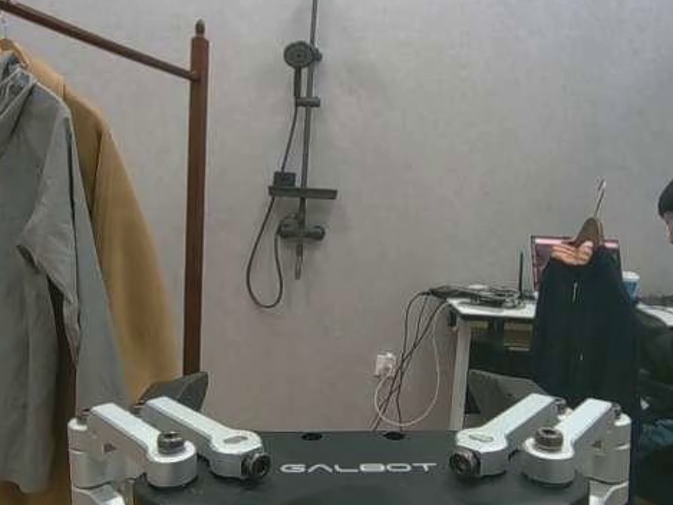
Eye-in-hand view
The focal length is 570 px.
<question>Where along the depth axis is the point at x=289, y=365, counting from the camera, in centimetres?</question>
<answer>Around 242.6 centimetres.</answer>
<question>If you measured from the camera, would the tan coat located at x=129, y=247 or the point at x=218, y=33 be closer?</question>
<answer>The tan coat located at x=129, y=247 is the nearer one.</answer>
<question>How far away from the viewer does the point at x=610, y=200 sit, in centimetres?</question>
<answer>I'd estimate 226.6 centimetres.</answer>
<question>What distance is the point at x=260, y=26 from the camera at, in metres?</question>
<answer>Estimated at 2.292 metres.</answer>
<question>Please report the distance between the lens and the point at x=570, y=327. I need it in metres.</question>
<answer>Close to 1.298 metres.</answer>
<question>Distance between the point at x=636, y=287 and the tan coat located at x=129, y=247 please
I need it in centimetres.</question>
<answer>200.1 centimetres</answer>
